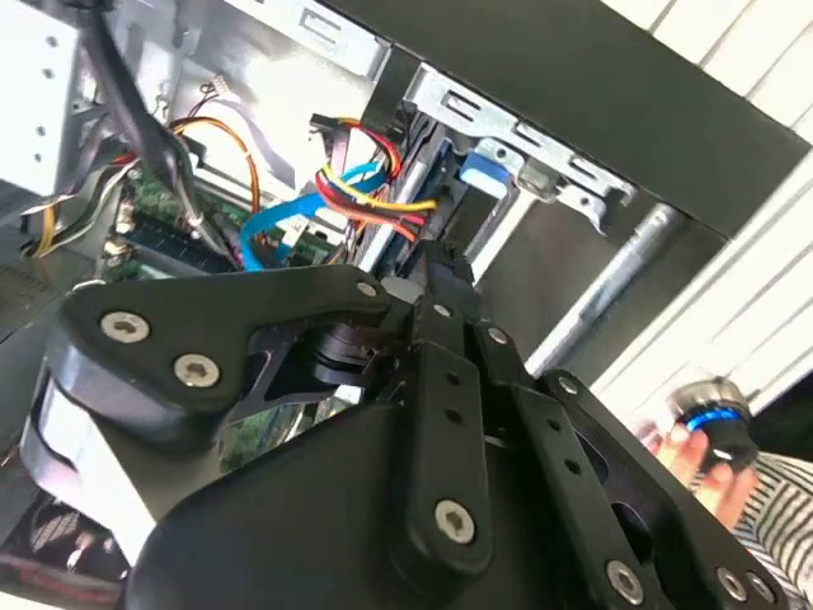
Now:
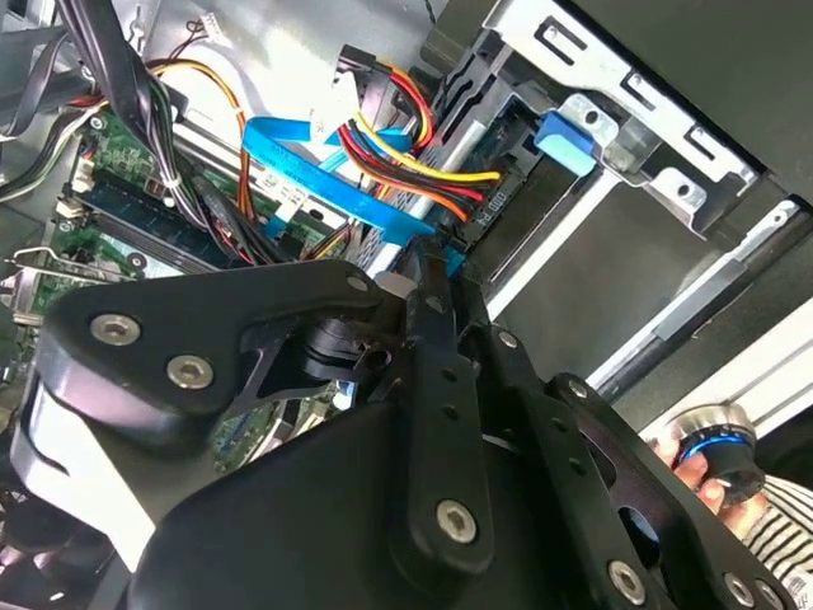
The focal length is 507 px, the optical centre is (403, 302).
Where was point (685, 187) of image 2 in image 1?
[585, 199]
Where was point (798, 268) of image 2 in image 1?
[680, 257]
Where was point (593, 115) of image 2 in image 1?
[502, 151]
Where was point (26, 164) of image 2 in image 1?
[78, 213]
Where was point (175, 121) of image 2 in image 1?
[197, 166]
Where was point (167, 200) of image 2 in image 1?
[193, 233]
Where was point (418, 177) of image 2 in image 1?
[377, 209]
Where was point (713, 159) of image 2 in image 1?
[595, 179]
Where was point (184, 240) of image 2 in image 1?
[210, 266]
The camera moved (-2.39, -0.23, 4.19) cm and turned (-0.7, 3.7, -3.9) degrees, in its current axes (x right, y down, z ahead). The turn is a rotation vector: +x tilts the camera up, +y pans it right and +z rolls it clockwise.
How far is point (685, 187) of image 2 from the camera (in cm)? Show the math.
Match in image 1: (585, 199)
Lens distortion: small
With the camera's turn undone = (585, 199) rotated by (0.7, -3.7, 3.9) degrees = (556, 206)
Shift in x = 556 − 685 = -129 px
Pixels from centre = 556 − 403 = 153 px
Depth = (focal length × move right − pixels from centre × move ahead) ÷ shift = (507 × (-2.39) − 153 × 4.19) ÷ (-129) = (-1211.73 − 641.07) ÷ (-129) = -1852.8 ÷ (-129) = 14.4 cm
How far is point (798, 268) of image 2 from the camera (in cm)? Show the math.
Match in image 1: (680, 257)
Lens distortion: small
With the camera's turn undone = (680, 257) rotated by (0.7, -3.7, 3.9) degrees = (642, 270)
Shift in x = 642 − 798 = -156 px
Pixels from centre = 642 − 403 = 239 px
Depth = (focal length × move right − pixels from centre × move ahead) ÷ shift = (507 × (-2.39) − 239 × 4.19) ÷ (-156) = (-1211.73 − 1001.41) ÷ (-156) = -2213.14 ÷ (-156) = 14.2 cm
